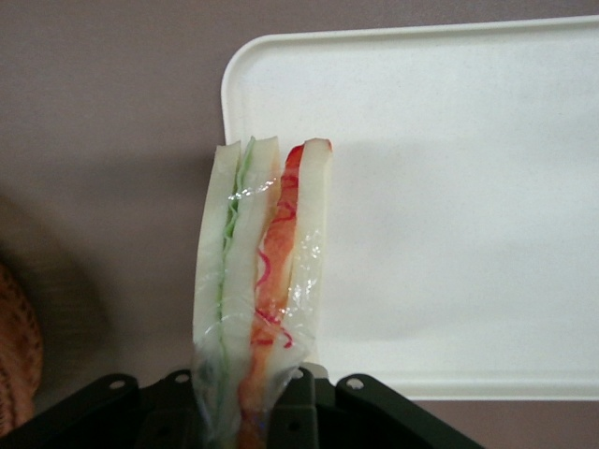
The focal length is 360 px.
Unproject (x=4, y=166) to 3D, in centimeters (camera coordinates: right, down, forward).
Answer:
(-21.8, -4.6, 26.4)

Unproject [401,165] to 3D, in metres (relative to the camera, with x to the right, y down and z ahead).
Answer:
(0.067, -0.043, 0.245)

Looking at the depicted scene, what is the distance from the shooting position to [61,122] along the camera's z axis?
0.827ft

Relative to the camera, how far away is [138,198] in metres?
0.266

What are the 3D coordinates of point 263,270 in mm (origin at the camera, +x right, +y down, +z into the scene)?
(-12, 13, 116)

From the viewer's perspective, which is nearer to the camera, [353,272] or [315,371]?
[315,371]

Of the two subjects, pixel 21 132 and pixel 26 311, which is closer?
pixel 21 132

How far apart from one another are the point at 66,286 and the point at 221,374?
0.251 m

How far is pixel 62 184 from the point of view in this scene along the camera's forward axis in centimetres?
26.6

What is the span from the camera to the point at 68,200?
27.0 centimetres

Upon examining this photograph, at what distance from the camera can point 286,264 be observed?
118 mm

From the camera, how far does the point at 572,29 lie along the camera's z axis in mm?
215

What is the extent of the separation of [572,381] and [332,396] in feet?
0.945

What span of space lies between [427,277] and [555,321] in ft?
0.348

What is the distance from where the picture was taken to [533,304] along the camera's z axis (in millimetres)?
271

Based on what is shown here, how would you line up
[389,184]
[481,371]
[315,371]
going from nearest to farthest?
[315,371], [389,184], [481,371]

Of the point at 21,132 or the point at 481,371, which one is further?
the point at 481,371

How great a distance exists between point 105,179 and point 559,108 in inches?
12.23

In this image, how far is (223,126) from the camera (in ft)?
0.809

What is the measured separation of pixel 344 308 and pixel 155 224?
0.516 feet

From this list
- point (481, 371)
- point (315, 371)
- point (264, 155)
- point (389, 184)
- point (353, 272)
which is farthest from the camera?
point (481, 371)

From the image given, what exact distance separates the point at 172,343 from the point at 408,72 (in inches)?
10.79

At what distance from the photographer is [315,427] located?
83mm
